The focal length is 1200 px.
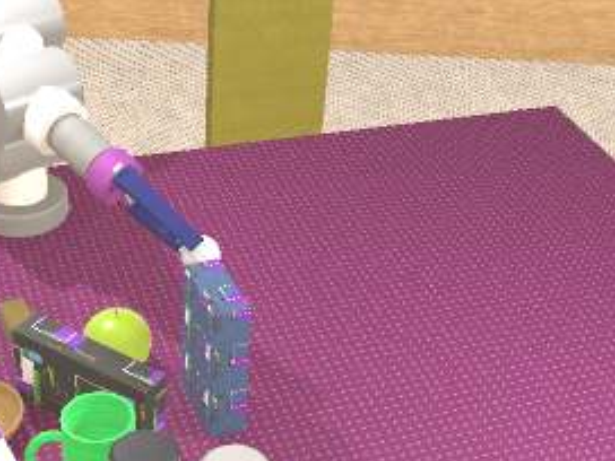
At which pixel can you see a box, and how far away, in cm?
[82, 369], 123.9 cm

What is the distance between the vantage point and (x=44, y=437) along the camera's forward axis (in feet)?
3.742

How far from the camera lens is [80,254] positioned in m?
1.559

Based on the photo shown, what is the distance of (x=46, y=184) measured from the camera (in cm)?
160.3

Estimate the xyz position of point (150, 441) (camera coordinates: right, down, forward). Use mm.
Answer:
(-147, 197, 1110)

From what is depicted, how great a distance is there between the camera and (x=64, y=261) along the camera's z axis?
1544mm

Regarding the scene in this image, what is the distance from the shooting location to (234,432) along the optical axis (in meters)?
1.303

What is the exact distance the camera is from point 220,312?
3.948 ft

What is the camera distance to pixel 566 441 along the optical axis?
1330mm

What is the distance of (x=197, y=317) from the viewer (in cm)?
125.3
